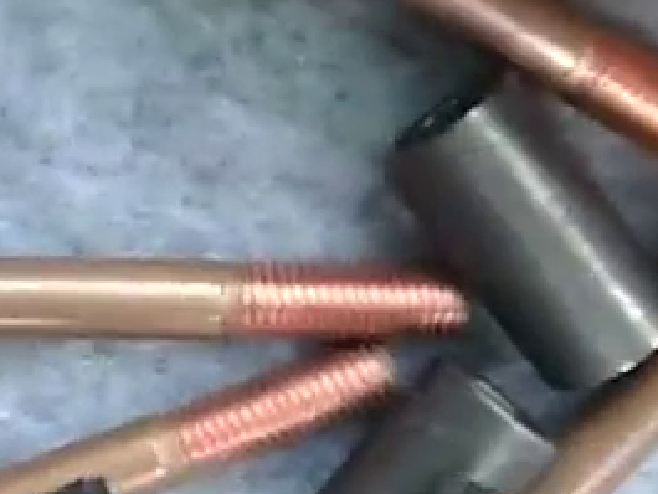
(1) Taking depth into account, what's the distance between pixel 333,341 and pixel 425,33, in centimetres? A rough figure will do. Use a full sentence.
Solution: The vector from pixel 333,341 to pixel 425,33 has a length of 4 cm.
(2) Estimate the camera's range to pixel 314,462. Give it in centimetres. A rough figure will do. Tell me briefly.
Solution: In camera coordinates, pixel 314,462 has a depth of 14 cm.
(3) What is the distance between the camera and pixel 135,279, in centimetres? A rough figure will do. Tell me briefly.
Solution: Pixel 135,279 is at a depth of 12 cm.
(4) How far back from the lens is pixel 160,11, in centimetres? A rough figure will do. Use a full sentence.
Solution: From the look of it, pixel 160,11 is 13 cm from the camera.
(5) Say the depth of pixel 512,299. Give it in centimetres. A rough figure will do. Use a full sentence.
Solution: From where the picture was taken, pixel 512,299 is about 12 cm away.
